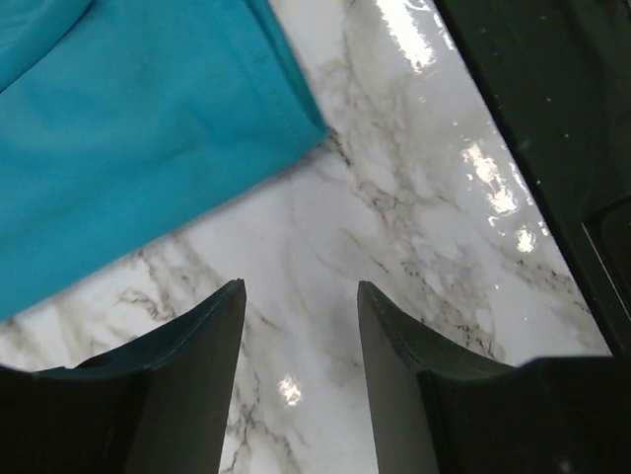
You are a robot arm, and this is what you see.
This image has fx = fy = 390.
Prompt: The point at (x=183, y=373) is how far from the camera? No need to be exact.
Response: Around 0.08 m.

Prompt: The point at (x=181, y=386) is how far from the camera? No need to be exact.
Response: Around 0.08 m.

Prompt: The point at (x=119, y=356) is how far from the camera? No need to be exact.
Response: Around 0.08 m.

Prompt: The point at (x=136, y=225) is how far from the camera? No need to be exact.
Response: Around 0.20 m.

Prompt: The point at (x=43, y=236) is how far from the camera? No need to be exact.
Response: Around 0.22 m.

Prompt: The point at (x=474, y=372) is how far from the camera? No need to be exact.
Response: Around 0.07 m.

